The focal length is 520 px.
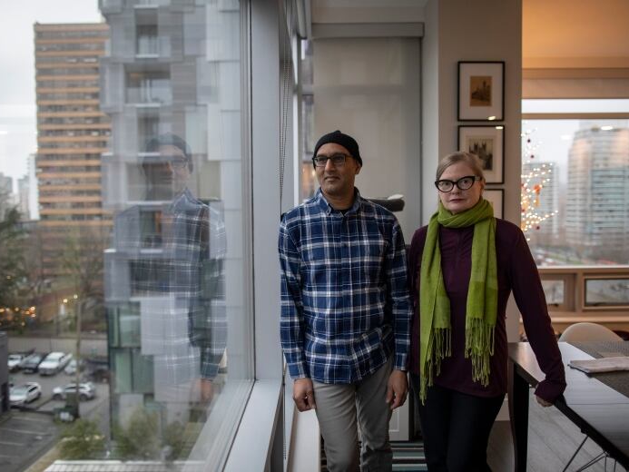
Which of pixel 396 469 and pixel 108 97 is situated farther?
pixel 396 469

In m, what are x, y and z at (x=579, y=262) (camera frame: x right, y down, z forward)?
(3.01, 0.30, 5.87)

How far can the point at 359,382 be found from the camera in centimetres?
173

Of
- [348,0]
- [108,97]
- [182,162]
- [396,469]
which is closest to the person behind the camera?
[108,97]

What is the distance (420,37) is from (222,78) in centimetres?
274

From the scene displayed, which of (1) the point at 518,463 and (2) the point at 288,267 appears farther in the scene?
(1) the point at 518,463

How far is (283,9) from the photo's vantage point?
203 cm

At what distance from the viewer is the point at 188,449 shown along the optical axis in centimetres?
107

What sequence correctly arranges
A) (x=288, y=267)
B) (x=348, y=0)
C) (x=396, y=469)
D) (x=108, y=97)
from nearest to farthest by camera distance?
(x=108, y=97), (x=288, y=267), (x=396, y=469), (x=348, y=0)

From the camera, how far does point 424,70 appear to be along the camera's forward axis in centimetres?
380

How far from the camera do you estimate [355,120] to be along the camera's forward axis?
3967 millimetres

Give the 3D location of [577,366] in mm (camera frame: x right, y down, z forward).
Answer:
(1091, 540, 2144)

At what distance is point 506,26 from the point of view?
131 inches

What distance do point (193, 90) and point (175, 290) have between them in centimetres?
44

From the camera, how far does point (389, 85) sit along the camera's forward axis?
3.94 m

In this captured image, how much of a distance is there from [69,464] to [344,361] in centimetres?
115

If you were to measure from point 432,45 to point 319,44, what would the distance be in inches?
34.5

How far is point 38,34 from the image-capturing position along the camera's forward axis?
0.51m

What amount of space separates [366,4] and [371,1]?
0.06 metres

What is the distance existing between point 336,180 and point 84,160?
109 centimetres

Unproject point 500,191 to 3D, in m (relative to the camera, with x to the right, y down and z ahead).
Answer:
(1.21, -0.29, 3.37)

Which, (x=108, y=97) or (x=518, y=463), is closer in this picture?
(x=108, y=97)

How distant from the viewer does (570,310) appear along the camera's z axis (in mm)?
5760
